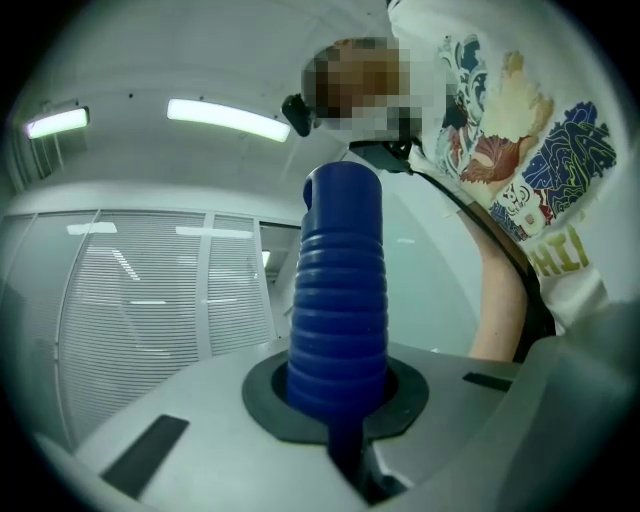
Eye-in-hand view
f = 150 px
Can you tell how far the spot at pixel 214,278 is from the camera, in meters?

1.000

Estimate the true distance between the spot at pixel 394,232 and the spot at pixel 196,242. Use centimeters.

179.9

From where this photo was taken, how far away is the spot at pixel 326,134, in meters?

2.122

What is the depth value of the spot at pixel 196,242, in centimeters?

104.5

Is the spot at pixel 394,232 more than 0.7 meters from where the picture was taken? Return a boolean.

true

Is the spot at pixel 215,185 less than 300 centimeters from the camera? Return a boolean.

true

